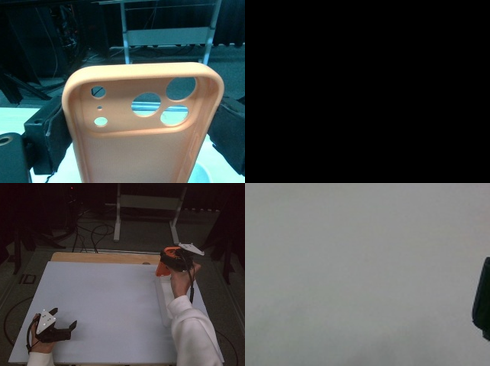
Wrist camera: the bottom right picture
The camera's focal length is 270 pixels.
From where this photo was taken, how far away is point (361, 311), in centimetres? 18.5 centimetres
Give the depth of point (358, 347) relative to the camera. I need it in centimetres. 16.7 centimetres
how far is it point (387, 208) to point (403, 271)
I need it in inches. 3.4 inches
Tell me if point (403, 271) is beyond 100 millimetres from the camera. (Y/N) Y
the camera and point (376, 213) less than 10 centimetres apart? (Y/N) N
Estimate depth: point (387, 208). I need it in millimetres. 278 millimetres
